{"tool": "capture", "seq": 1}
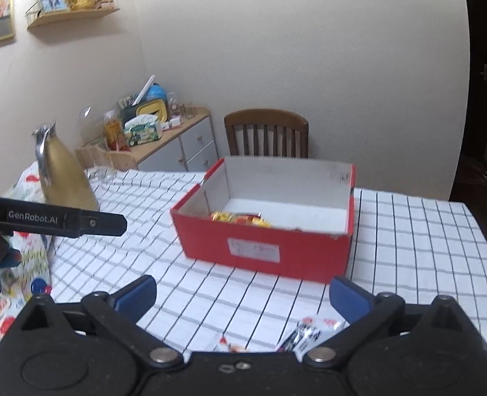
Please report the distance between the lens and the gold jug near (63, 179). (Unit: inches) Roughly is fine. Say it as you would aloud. twenty-two inches
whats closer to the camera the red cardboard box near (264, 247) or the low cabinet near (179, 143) the red cardboard box
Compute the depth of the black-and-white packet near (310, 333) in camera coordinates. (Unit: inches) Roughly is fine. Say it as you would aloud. eleven inches
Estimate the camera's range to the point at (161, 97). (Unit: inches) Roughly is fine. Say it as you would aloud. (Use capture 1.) forty-six inches
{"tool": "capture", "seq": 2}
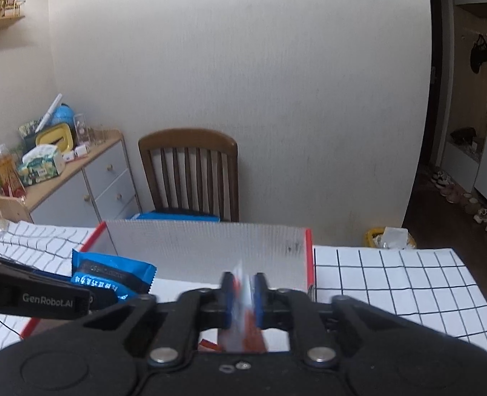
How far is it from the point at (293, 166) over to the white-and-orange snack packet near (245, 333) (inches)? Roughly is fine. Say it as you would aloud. thirty-nine inches
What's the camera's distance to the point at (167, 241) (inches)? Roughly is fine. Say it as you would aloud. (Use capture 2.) thirteen inches
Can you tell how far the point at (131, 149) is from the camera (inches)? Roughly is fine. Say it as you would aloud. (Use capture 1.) forty inches
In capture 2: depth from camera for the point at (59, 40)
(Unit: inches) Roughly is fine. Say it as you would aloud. thirty-three inches
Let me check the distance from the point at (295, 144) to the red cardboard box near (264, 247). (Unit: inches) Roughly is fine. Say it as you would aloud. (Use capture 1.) thirty-five inches
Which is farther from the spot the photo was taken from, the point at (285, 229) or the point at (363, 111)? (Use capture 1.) the point at (363, 111)
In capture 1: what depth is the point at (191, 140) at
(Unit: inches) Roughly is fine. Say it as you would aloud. forty-seven inches
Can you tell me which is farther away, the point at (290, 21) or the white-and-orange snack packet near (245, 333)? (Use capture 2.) the point at (290, 21)
